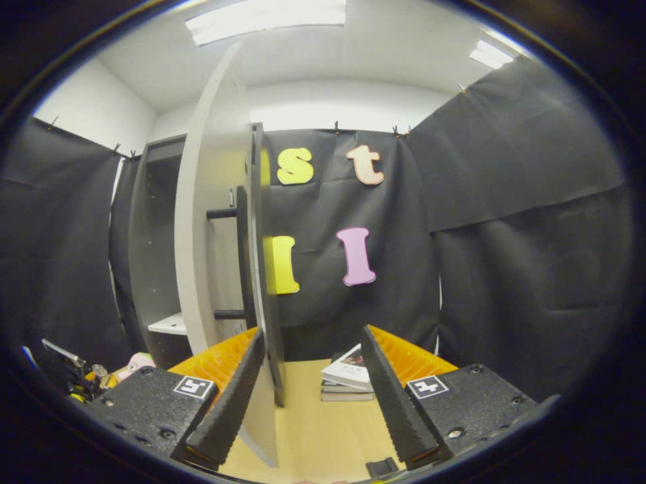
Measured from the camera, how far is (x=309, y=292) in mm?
988

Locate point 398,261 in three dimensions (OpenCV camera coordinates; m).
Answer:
(0.368, 0.104, 1.009)

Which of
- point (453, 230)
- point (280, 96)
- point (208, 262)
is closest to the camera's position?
point (208, 262)

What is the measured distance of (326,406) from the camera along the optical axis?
0.49m

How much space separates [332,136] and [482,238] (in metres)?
1.01

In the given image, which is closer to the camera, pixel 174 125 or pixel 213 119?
pixel 213 119

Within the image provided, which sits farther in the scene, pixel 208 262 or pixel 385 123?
pixel 385 123

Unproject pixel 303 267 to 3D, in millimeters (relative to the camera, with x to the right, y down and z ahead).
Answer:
(-93, 135, 1010)

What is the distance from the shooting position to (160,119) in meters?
1.27

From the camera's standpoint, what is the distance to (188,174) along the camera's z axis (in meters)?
0.14

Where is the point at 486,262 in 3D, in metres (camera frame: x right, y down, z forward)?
(0.671, 0.089, 0.696)

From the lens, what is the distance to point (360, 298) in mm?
995

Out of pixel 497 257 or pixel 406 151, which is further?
pixel 406 151

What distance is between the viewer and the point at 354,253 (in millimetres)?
1007

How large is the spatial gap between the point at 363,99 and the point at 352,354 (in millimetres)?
1737

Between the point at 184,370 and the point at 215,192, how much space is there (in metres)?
0.18

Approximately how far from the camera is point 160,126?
4.118 feet

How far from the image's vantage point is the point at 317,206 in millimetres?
1079

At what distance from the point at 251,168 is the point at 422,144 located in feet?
3.10

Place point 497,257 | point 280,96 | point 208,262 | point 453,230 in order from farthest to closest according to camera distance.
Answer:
point 280,96 > point 453,230 > point 497,257 > point 208,262

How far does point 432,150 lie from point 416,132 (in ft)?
0.62

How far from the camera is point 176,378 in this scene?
0.193 ft

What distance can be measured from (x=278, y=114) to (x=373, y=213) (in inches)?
38.82
